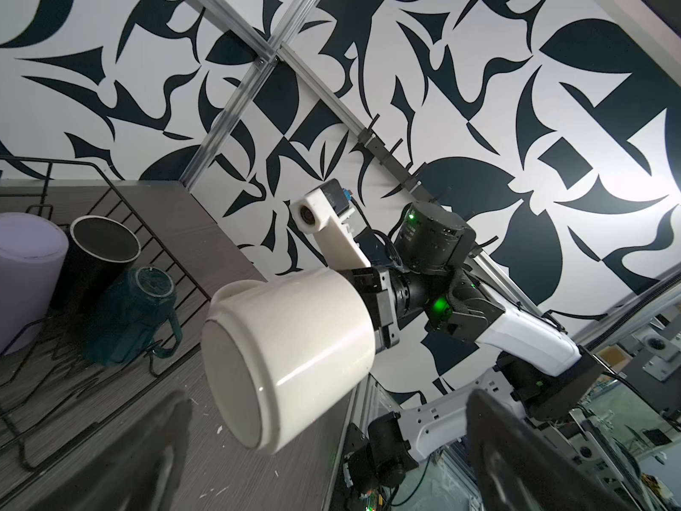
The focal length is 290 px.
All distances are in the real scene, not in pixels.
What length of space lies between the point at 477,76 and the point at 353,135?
320mm

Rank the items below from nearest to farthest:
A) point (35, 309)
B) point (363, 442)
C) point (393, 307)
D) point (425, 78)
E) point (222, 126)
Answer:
point (393, 307), point (35, 309), point (363, 442), point (425, 78), point (222, 126)

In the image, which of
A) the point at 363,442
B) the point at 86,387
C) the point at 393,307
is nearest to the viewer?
the point at 393,307

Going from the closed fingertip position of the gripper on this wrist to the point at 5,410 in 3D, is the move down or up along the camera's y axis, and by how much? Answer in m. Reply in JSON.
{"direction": "down", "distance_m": 0.103}

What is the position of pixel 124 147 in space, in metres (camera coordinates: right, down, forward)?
(-0.493, -0.229, 0.609)

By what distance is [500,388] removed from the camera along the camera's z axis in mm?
473

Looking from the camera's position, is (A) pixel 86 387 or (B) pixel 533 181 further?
(B) pixel 533 181

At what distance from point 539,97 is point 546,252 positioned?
0.35 m

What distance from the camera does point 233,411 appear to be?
158mm

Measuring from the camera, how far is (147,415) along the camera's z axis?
75mm

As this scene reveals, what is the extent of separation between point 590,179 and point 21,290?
3.314 feet

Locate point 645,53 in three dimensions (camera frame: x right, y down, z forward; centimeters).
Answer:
(64.4, -40.0, 62.9)

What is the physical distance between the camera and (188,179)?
0.86 metres

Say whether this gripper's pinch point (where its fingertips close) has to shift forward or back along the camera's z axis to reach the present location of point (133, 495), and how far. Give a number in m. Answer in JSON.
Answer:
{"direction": "back", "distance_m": 0.027}

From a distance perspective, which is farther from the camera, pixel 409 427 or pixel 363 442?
pixel 363 442

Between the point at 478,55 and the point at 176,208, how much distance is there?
828mm

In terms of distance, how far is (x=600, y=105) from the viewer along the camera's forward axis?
0.67 metres

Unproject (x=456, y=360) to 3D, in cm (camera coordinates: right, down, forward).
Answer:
(31.4, 26.9, 81.2)

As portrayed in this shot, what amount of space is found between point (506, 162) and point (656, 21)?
0.34 m

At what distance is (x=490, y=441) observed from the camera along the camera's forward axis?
0.280 feet

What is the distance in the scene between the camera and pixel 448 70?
0.70 meters

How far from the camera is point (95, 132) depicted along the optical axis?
0.53m

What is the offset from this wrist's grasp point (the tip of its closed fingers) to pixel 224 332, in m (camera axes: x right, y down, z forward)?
(-0.053, -0.011, 0.046)

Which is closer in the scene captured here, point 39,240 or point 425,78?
point 39,240

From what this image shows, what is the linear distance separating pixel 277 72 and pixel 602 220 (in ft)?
2.94

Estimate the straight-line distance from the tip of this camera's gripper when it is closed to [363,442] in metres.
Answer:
0.64

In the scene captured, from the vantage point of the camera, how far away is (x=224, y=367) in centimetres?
15.2
